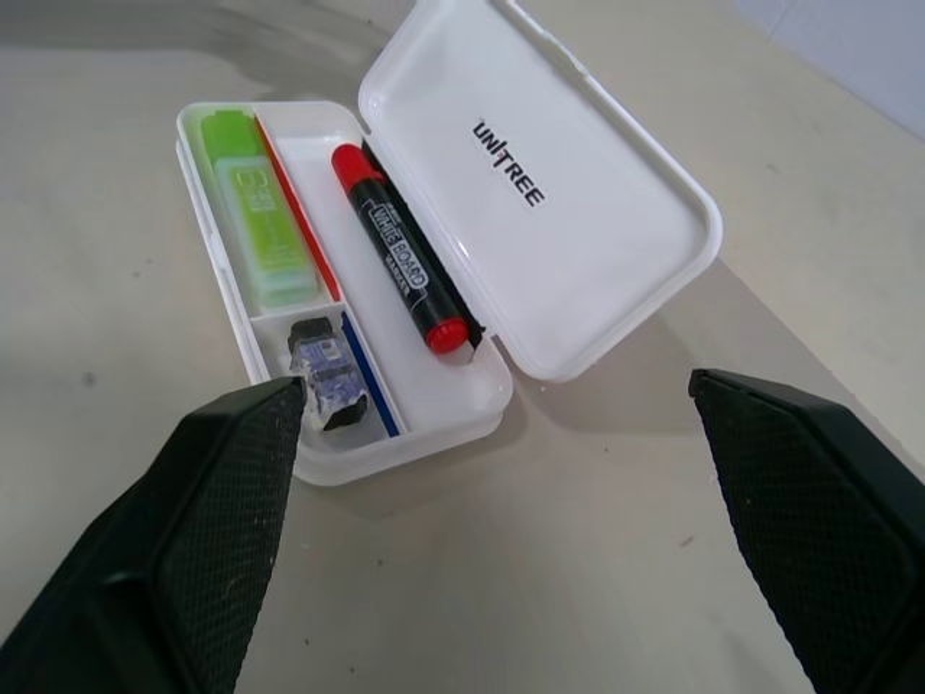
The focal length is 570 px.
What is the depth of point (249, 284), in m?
0.227
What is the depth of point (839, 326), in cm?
29.5
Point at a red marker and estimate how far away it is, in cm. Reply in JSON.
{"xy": [441, 326], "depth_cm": 21.7}
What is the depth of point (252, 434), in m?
0.079
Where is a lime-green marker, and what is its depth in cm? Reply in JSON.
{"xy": [275, 253], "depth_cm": 22.1}
